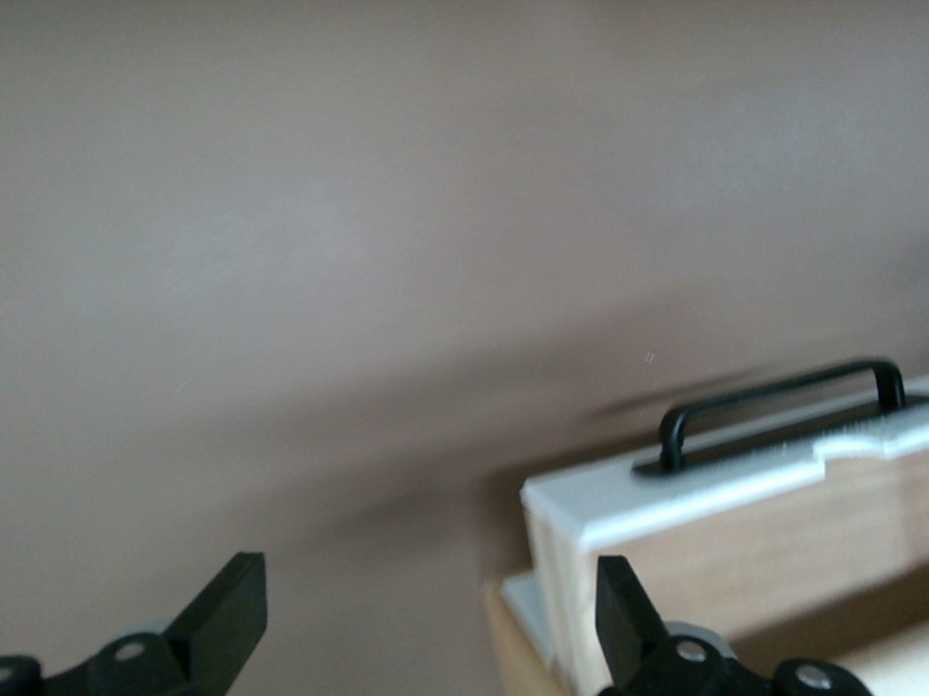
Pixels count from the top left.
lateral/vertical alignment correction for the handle Right 0.272 m, up 0.019 m.
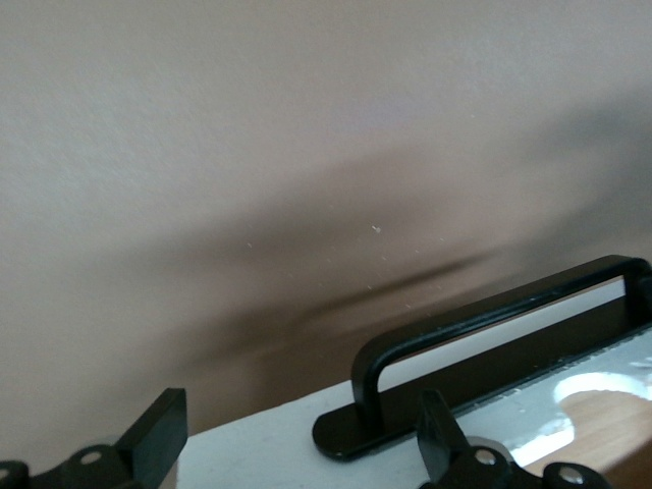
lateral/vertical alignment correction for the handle Right 0.049 m, up 0.019 m.
